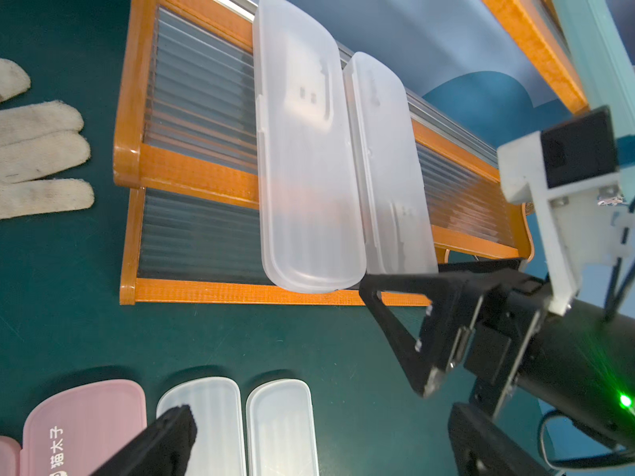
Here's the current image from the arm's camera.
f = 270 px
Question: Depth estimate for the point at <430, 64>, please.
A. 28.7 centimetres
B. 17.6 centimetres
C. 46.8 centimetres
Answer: C. 46.8 centimetres

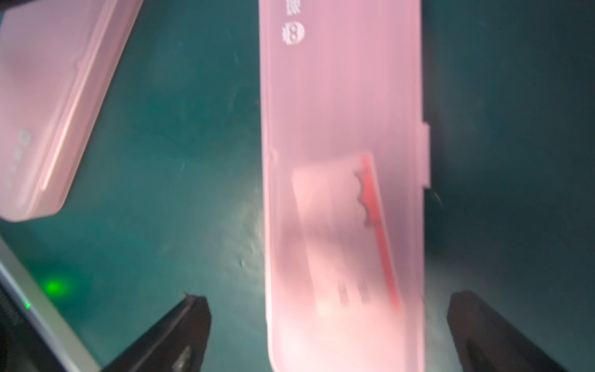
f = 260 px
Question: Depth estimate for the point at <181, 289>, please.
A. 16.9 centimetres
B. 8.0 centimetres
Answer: A. 16.9 centimetres

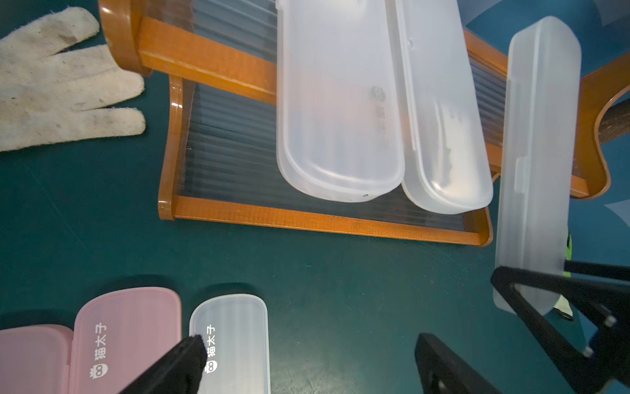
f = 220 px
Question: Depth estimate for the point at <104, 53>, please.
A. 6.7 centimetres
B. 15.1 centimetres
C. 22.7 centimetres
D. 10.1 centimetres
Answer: C. 22.7 centimetres

